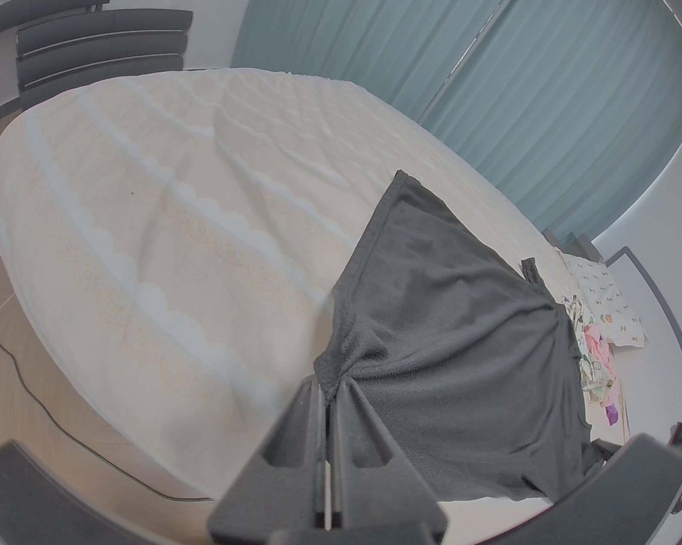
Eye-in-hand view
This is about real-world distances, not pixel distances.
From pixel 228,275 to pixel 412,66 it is 1.771 m.
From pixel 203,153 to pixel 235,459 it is 0.247 m.
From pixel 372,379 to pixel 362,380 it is 0.007 m.
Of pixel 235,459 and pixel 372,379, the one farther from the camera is pixel 372,379.
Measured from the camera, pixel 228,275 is 0.135 m away.
